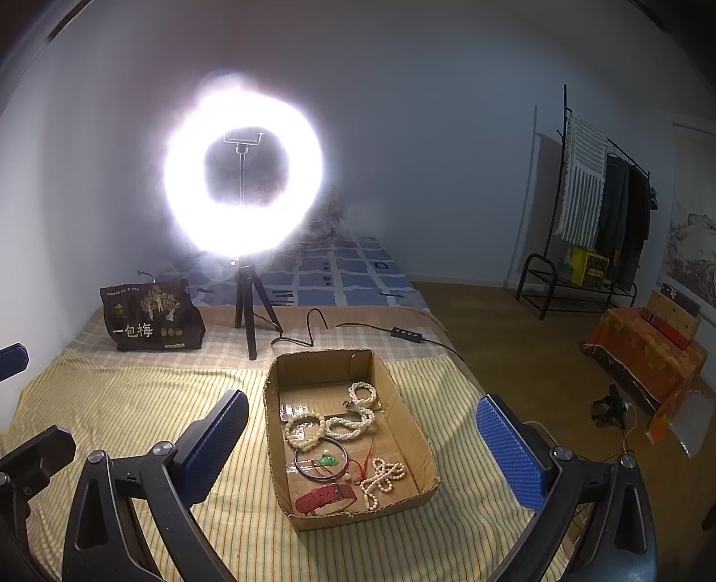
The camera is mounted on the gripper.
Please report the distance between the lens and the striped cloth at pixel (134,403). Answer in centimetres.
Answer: Approximately 33cm.
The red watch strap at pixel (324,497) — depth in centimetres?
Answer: Approximately 22cm.
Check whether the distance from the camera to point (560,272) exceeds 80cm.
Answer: Yes.
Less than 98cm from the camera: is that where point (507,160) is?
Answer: No.
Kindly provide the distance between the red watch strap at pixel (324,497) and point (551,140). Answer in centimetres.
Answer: Approximately 254cm.
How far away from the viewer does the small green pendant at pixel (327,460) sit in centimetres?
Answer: Approximately 32cm.
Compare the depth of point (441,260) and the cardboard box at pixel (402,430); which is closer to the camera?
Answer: The cardboard box at pixel (402,430).
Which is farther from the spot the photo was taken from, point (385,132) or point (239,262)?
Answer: Point (385,132).
